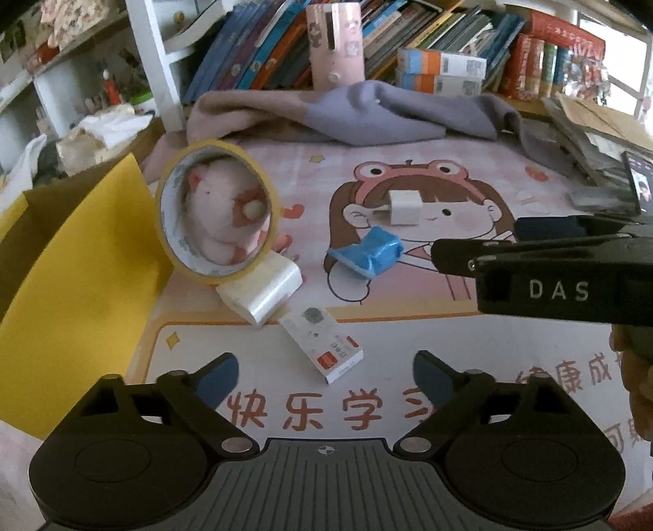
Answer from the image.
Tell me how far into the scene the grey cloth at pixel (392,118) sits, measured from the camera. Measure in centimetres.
36.1 centimetres

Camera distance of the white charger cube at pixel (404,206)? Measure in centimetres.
26.1 centimetres

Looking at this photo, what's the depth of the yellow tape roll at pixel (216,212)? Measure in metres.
0.187 metres

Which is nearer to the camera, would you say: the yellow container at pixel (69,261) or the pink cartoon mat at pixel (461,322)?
the yellow container

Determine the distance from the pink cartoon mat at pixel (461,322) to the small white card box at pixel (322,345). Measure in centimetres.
10.5 centimetres

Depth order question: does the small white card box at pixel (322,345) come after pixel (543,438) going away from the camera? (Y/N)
Y

